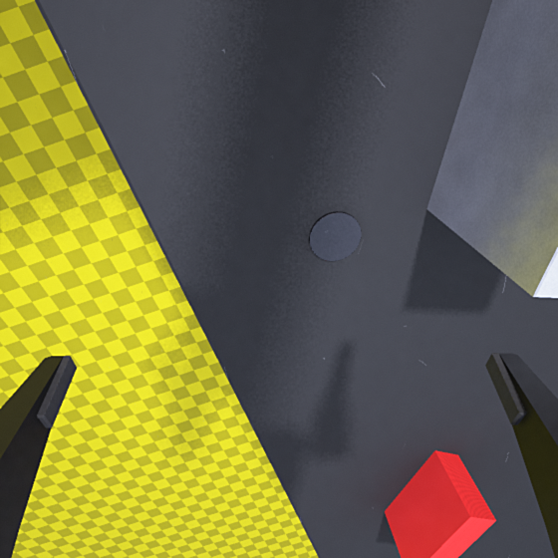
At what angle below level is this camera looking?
59°
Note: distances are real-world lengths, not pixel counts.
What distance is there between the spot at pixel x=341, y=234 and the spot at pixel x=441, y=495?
19.8 cm
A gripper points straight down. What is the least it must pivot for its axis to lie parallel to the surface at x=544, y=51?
0°
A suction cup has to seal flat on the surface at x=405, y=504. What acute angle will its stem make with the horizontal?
0°
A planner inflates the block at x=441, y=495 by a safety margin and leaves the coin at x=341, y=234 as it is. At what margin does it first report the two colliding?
17.6 cm
